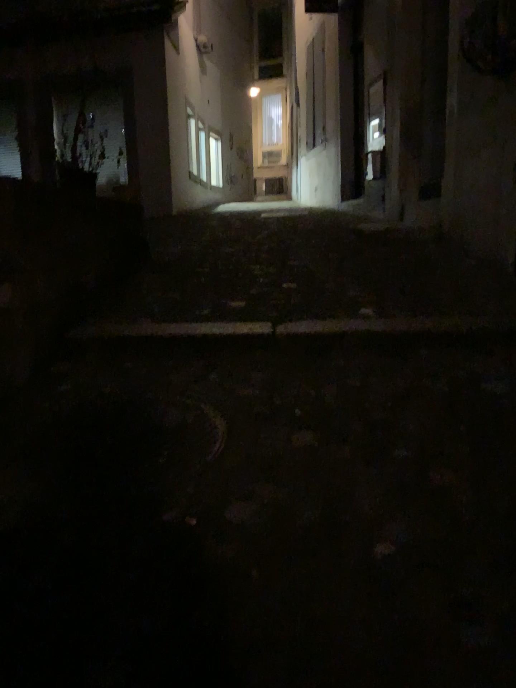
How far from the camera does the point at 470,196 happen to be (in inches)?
172

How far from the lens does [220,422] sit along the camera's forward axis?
217cm

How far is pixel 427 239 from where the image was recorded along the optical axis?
4934 mm

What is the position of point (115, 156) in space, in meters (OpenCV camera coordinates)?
(-1.10, -1.41, 4.46)

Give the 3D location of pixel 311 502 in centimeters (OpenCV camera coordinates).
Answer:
(17, 50, 172)

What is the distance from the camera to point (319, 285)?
3865 mm

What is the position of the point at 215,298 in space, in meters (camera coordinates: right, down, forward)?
(-0.26, -0.24, 3.55)

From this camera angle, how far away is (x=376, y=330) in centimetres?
300

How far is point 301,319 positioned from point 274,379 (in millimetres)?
702

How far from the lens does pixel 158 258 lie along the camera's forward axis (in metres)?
4.57

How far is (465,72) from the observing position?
4.27 m

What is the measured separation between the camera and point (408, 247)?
4.79m

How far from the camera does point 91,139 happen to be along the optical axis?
4391 millimetres

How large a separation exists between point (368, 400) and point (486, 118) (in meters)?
2.82
